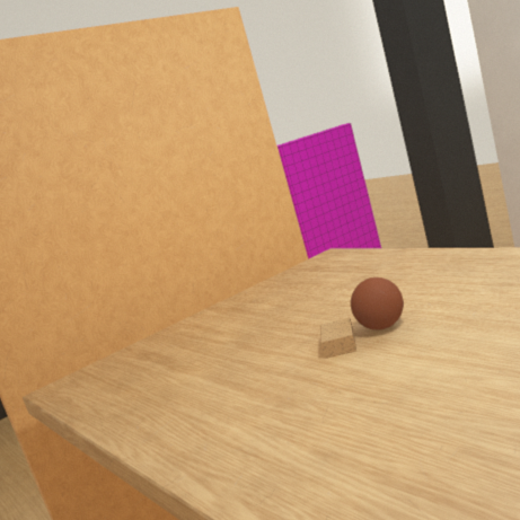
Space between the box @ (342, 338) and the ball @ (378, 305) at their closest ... 0.2 in
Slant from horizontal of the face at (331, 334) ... 2 deg
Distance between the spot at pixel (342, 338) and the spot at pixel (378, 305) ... 2.4 in
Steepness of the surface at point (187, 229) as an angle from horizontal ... 90 deg
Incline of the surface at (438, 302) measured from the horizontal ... 0 deg
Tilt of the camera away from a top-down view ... 78 deg
